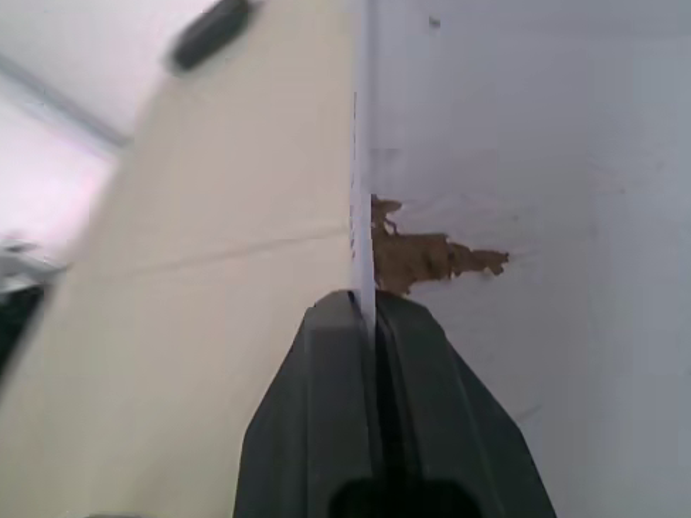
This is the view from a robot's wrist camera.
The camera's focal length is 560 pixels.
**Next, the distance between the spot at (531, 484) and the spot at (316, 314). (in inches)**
1.4 inches

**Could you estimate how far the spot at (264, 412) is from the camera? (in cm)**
6.8 centimeters

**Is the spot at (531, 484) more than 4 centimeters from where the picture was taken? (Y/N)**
Y

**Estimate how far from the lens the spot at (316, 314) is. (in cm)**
8.1 centimeters

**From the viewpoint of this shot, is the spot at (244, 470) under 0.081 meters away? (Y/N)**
Y

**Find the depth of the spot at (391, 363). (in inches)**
2.8 inches

